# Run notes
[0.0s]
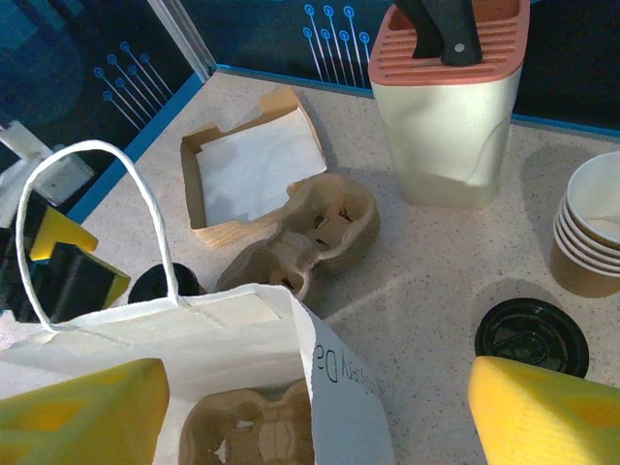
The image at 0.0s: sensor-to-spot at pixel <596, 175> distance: 31 cm
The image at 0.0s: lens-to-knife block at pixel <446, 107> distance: 34 cm
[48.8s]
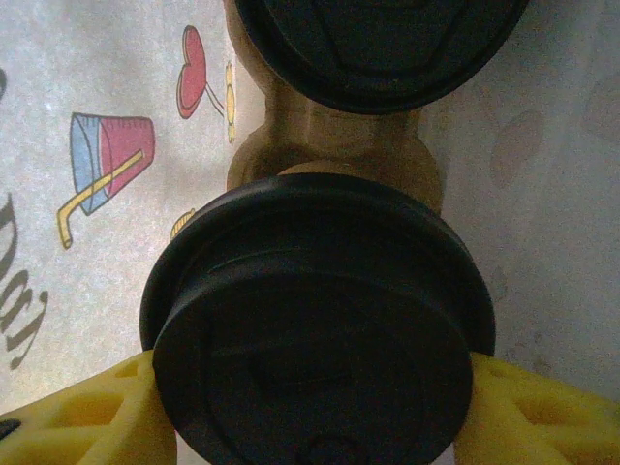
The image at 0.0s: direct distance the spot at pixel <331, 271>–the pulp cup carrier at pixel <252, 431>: 19 cm
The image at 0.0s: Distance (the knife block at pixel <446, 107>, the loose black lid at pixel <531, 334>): 23 cm
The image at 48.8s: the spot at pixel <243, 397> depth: 8 cm
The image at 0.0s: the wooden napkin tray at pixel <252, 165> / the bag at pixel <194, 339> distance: 41 cm
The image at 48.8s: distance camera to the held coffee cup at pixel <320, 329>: 7 cm
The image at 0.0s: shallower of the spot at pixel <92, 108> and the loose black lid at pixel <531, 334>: the loose black lid at pixel <531, 334>
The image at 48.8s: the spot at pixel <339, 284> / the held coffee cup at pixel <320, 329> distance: 1 cm
